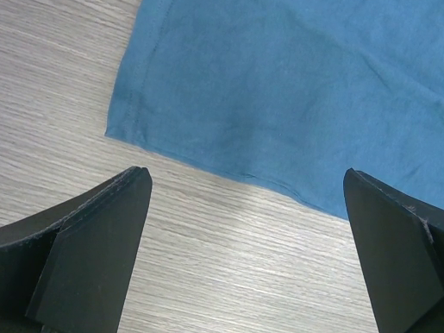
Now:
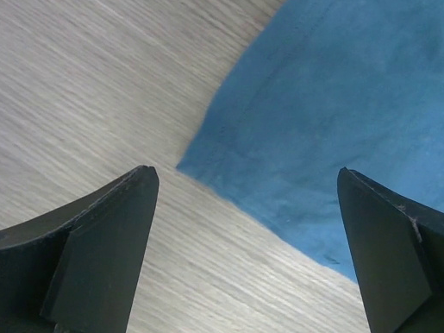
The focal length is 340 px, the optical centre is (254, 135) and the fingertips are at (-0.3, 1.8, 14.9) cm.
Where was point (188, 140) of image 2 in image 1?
[108, 112]
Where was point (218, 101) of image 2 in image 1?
[121, 76]
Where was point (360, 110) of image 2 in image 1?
[227, 54]
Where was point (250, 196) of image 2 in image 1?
[168, 142]
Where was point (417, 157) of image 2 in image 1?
[280, 77]
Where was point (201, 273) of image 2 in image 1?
[151, 221]
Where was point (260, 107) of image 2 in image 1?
[154, 72]
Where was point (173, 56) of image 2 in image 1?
[83, 55]
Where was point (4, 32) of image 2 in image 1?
out of view
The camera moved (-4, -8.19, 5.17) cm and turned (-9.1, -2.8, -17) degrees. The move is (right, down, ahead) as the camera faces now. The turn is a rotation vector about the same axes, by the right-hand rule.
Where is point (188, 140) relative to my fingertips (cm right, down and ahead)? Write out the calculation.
Same point in image 1: (108, 112)
Lens distortion: small
With the camera's turn undone = (108, 112) rotated by (9.1, 2.8, 17) degrees = (144, 18)
Parallax in y = 18 − 140 = -122 px
Pixels from centre = 18 − 135 = -117 px
Depth = (focal length × move down − pixels from centre × move ahead) ÷ parallax = (340 × (-8.19) − (-117) × 5.17) ÷ (-122) = (-2784.6 − (-604.89)) ÷ (-122) = -2179.71 ÷ (-122) = 17.9 cm
Right of the camera = (x − centre x) × depth ÷ focal length = (188 − 254) × 17.9 ÷ 340 = -3.5 cm
Down from the camera = (y − centre y) × depth ÷ focal length = (140 − 135) × 17.9 ÷ 340 = 0.3 cm
From the fingertips = (right, down, depth) − fingertips = (-3.5, 0.3, 17.9) − (-0.3, 1.8, 14.9) = (-3.2, -1.5, 3.0) cm
Would closing now pinch that exact spot? no
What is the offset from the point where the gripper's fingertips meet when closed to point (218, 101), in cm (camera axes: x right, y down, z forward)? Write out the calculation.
Same point in image 1: (121, 76)
Lens distortion: small
With the camera's turn undone = (121, 76) rotated by (9.1, 2.8, 17) degrees = (165, -15)
Parallax in y = -15 − 101 = -116 px
Pixels from centre = -15 − 135 = -150 px
Depth = (focal length × move down − pixels from centre × move ahead) ÷ parallax = (340 × (-8.19) − (-150) × 5.17) ÷ (-116) = (-2784.6 − (-775.5)) ÷ (-116) = -2009.1 ÷ (-116) = 17.3 cm
Right of the camera = (x − centre x) × depth ÷ focal length = (218 − 254) × 17.3 ÷ 340 = -1.8 cm
Down from the camera = (y − centre y) × depth ÷ focal length = (101 − 135) × 17.3 ÷ 340 = -1.7 cm
From the fingertips = (right, down, depth) − fingertips = (-1.8, -1.7, 17.3) − (-0.3, 1.8, 14.9) = (-1.5, -3.5, 2.4) cm
Would closing now pinch that exact spot? no
